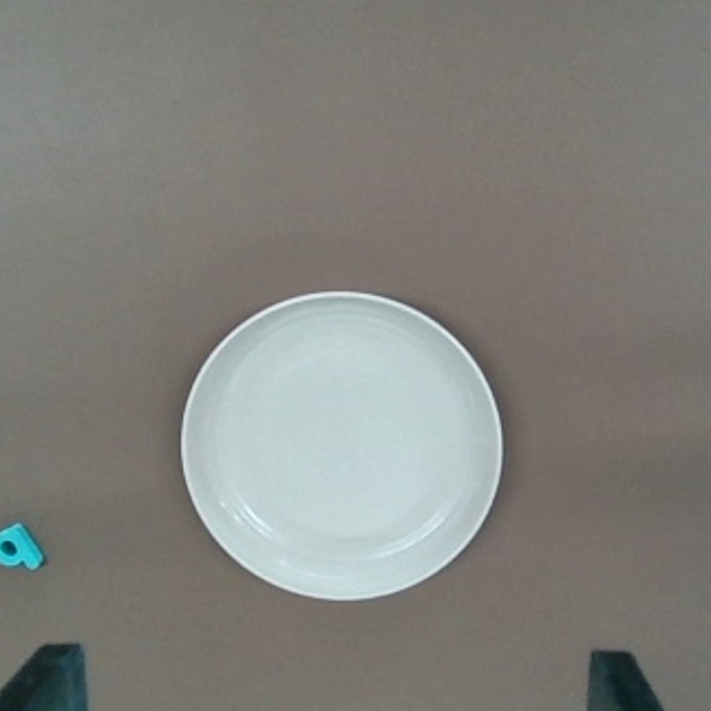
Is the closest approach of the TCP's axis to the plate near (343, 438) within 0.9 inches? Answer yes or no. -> No
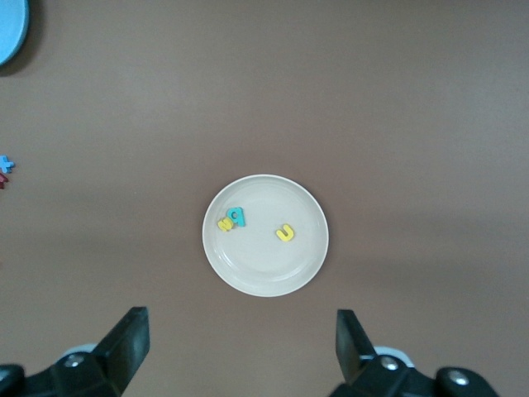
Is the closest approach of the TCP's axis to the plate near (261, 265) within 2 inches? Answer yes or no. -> No
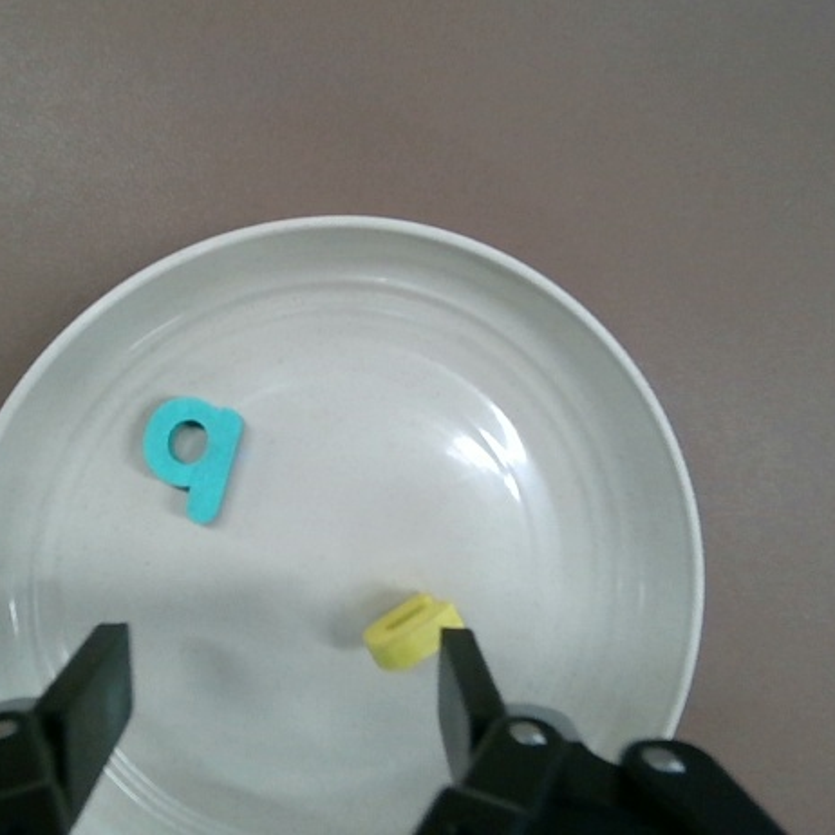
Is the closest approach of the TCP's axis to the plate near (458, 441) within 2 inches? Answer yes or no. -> No
